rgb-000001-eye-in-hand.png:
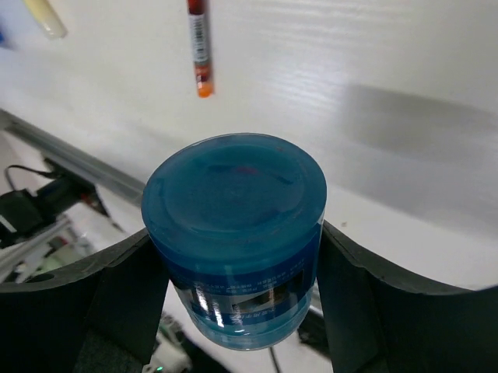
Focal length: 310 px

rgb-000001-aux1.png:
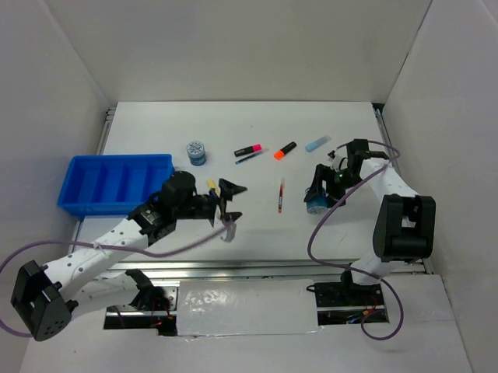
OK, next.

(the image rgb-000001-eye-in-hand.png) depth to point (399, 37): 14 centimetres
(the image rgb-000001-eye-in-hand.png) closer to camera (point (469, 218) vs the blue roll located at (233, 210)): the blue roll located at (233, 210)
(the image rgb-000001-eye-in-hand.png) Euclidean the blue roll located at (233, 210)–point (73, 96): 38 centimetres
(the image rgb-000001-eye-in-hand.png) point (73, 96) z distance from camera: 39 centimetres
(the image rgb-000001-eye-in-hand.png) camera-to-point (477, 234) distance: 17 centimetres
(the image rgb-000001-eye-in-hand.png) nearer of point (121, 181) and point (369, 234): point (369, 234)
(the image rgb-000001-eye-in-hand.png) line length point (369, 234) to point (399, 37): 14 centimetres
